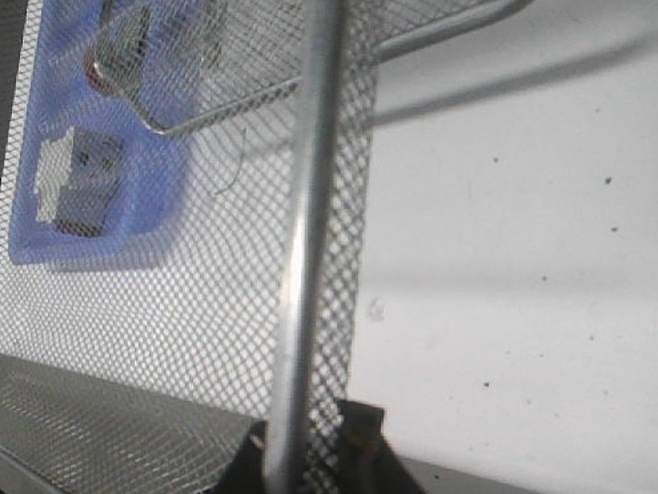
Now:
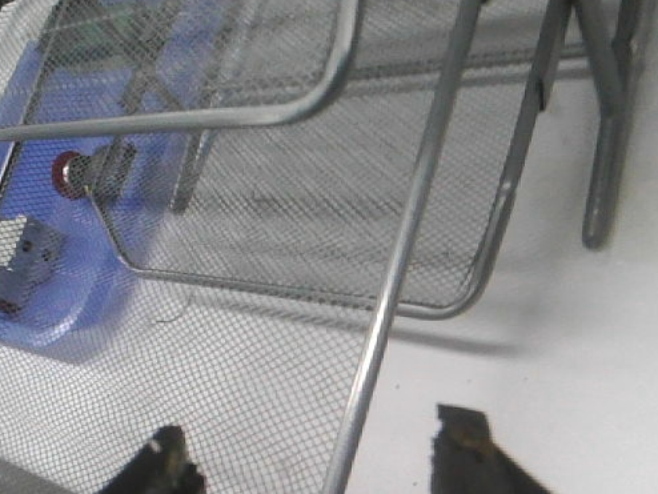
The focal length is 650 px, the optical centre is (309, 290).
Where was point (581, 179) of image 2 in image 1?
out of view
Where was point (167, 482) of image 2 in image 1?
on the gripper
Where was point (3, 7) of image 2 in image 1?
out of view
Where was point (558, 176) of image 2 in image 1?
out of view
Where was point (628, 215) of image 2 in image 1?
out of view
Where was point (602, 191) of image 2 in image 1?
out of view
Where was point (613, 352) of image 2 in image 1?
out of view
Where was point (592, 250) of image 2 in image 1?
out of view
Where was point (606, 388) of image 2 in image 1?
out of view
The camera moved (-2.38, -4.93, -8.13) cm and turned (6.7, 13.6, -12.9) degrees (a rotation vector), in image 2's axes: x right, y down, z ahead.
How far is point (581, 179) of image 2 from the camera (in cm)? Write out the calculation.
Match in image 1: out of view, so can't triangulate
Depth ~ 28.5 cm
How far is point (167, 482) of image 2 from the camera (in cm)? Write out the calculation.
Match in image 1: it moves with the camera, so can't triangulate
Depth ~ 9.6 cm
